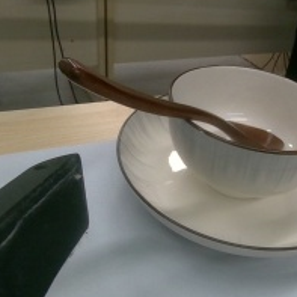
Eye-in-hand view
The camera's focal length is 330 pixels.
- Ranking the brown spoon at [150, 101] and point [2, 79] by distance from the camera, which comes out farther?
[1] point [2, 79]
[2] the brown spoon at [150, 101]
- [1]
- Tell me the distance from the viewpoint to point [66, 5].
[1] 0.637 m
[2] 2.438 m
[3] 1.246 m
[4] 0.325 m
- [3]
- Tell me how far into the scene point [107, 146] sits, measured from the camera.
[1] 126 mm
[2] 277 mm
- [2]
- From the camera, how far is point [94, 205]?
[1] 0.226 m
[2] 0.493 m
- [1]
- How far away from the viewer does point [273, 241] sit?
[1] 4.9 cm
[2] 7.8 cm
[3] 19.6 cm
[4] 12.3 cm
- [3]
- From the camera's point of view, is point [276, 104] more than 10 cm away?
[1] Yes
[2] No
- [1]
